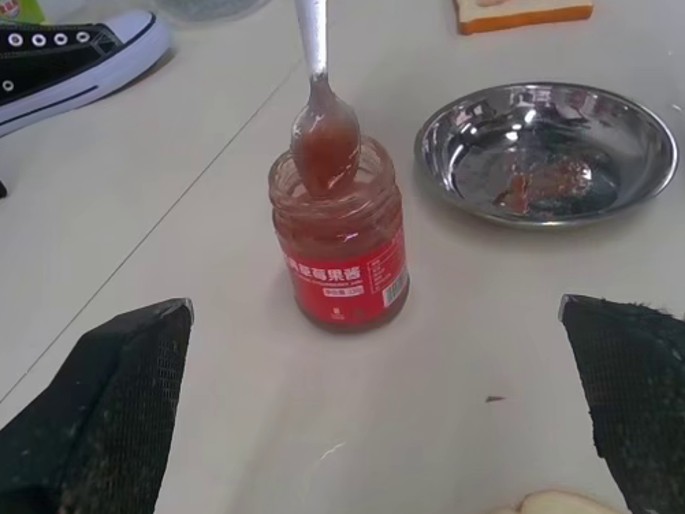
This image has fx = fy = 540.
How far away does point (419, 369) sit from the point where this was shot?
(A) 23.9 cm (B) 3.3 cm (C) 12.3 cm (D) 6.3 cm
A

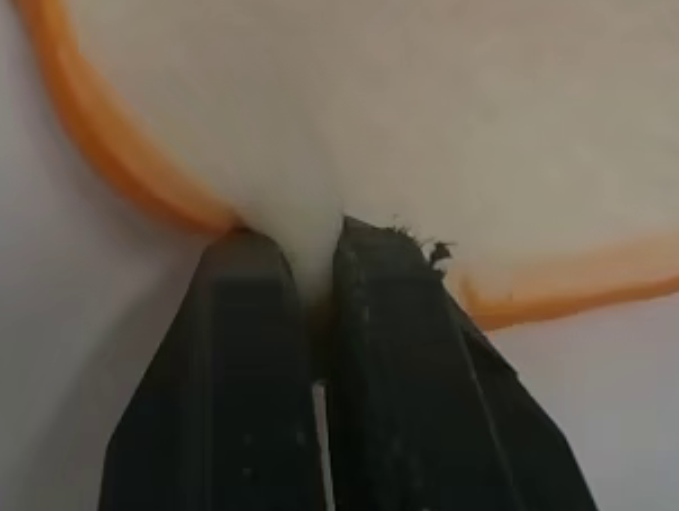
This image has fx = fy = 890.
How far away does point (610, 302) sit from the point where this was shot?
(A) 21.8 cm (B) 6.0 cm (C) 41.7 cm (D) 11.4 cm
D

